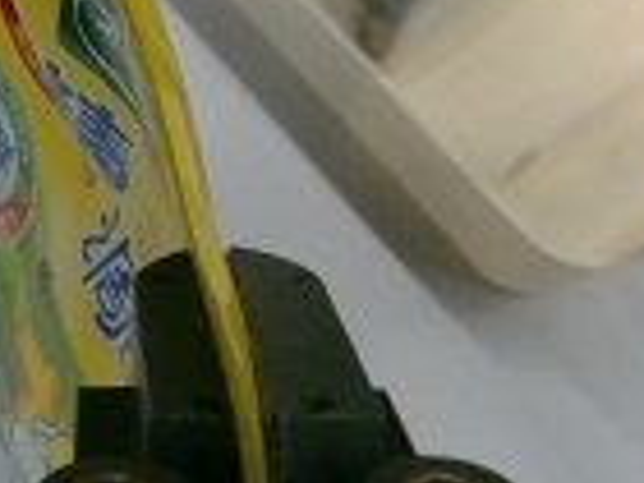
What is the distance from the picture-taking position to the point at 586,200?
13.38 inches

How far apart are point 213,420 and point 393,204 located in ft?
0.822

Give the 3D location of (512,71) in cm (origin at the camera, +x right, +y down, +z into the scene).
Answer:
(6.1, -5.6, 35.1)

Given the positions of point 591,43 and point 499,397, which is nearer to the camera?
point 499,397

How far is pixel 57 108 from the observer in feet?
0.452

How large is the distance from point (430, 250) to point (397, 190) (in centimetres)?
2.2

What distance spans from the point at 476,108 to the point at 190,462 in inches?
10.87

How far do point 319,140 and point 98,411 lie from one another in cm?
24.5

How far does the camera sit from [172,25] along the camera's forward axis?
336 mm

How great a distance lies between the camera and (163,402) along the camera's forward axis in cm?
8.2

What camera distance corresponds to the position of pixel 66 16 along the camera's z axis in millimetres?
116

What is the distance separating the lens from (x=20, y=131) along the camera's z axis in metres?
0.156

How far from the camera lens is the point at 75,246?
15.5 centimetres

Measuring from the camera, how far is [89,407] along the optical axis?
0.302ft

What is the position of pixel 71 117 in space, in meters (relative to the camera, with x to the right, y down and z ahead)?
(-0.034, -0.017, 0.134)

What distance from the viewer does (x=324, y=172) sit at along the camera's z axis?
0.328 metres

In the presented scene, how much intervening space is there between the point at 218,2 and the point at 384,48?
0.262ft

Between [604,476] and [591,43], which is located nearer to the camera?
[604,476]

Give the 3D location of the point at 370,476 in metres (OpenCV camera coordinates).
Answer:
(0.003, 0.017, 0.076)

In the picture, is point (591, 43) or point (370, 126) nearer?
point (370, 126)
